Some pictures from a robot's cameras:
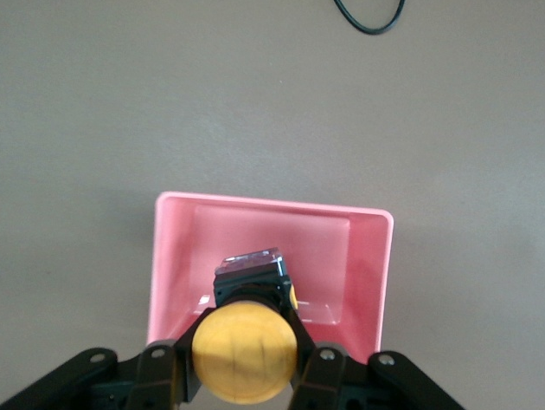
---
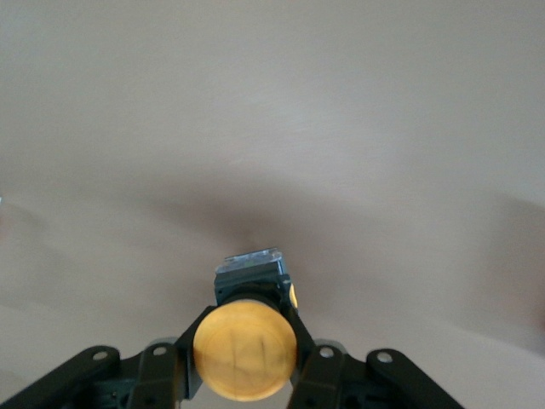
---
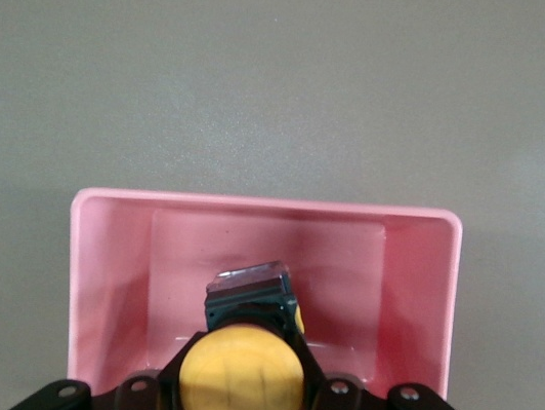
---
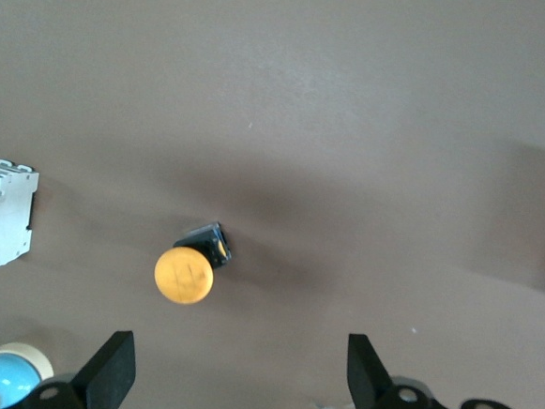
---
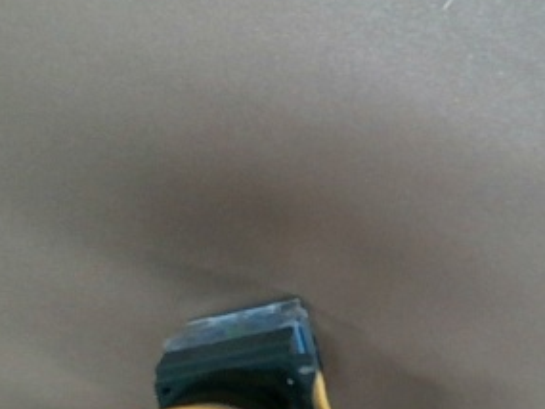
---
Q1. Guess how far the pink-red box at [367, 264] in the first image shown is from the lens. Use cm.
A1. 23.2 centimeters

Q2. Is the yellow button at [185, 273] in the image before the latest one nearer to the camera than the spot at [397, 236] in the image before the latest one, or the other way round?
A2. the yellow button at [185, 273] in the image before the latest one

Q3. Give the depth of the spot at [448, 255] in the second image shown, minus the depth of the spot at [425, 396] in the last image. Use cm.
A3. 5.6 centimeters

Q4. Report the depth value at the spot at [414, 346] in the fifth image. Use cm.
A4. 19.7 centimeters

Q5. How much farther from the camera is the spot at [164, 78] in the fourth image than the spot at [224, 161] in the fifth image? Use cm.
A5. 9.2 centimeters

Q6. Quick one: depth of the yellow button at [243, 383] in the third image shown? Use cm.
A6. 11.9 centimeters

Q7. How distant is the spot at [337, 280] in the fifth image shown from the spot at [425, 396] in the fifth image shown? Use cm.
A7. 4.1 centimeters

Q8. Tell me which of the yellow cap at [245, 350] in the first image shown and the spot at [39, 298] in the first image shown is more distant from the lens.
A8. the spot at [39, 298] in the first image shown

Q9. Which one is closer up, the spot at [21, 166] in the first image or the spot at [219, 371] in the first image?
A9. the spot at [219, 371] in the first image

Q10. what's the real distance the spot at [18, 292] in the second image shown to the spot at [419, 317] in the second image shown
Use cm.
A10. 31.9 centimeters

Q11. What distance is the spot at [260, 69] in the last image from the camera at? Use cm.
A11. 18.9 centimeters

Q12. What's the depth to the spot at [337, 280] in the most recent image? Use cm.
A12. 19.6 centimeters

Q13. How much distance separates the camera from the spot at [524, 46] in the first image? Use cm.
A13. 27.1 centimeters

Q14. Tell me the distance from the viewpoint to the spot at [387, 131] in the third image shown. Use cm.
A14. 21.3 centimeters

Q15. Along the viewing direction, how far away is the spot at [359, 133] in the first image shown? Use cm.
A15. 27.1 centimeters

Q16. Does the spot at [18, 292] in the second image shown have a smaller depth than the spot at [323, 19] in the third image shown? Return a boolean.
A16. false

